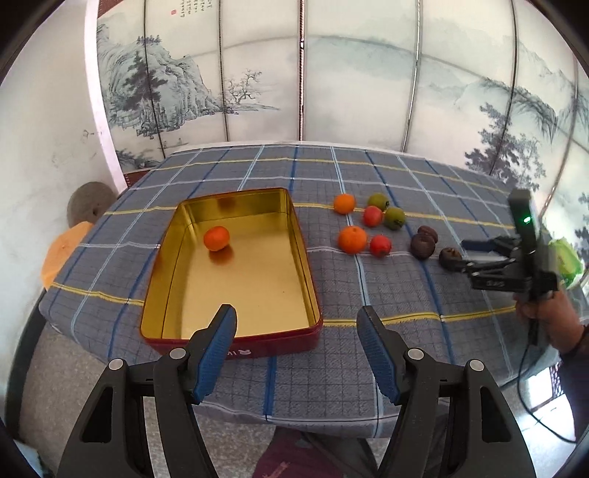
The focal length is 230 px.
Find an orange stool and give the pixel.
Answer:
(63, 250)

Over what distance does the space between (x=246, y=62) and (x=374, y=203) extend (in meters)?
1.03

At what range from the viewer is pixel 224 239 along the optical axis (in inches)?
11.82

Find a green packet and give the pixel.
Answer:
(564, 254)

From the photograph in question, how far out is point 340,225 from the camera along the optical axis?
362 mm

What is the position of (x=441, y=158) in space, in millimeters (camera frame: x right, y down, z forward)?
(718, -446, 884)

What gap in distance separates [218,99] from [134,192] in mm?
891

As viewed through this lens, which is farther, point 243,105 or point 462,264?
point 243,105

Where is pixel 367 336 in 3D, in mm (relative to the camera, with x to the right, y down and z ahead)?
(33, 41, 96)

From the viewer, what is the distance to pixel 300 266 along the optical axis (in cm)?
28.8

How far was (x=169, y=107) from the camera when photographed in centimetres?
103.5

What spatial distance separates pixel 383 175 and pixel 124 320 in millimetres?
594

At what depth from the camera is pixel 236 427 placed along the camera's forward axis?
0.59 metres

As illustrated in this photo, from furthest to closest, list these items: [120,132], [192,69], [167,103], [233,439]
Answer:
1. [120,132]
2. [167,103]
3. [192,69]
4. [233,439]

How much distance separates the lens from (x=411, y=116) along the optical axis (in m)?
0.81

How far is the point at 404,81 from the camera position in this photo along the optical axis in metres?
0.71

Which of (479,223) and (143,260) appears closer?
(143,260)

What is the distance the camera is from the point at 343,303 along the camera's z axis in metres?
0.26

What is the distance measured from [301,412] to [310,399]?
0.050 ft
